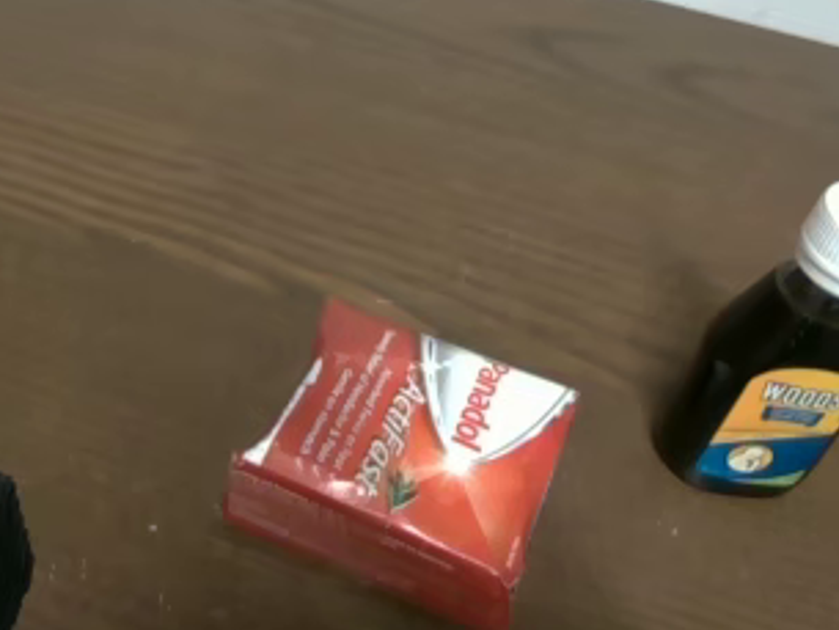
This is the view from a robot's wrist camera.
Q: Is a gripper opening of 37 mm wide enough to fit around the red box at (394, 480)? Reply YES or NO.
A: NO
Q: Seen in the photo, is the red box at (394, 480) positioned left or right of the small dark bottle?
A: Left
